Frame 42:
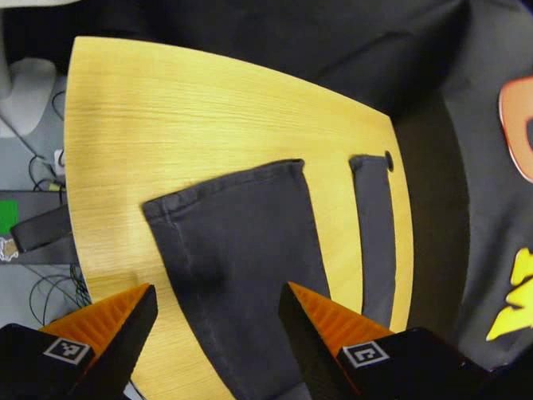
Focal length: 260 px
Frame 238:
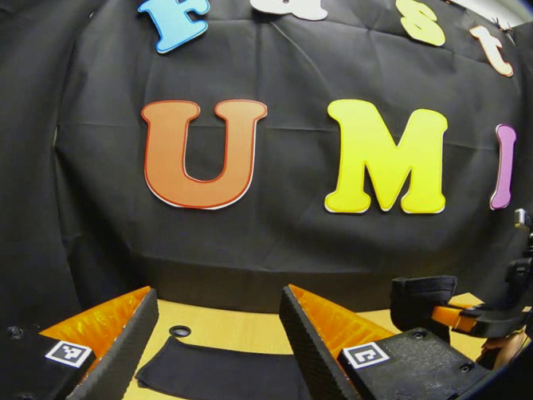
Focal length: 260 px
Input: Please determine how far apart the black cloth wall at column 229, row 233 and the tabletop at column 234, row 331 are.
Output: about 0.287 meters
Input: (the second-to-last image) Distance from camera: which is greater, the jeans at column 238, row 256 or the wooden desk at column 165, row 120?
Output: the jeans
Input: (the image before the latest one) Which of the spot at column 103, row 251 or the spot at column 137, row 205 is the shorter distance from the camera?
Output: the spot at column 103, row 251
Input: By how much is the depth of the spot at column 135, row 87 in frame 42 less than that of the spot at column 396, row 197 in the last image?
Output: 0.400 meters
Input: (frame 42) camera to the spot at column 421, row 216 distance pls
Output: about 0.631 meters
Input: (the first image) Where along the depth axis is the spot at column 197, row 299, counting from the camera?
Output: about 0.175 meters
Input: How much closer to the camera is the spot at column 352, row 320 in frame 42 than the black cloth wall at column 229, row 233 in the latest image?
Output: 0.463 meters
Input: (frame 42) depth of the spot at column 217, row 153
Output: about 0.202 meters
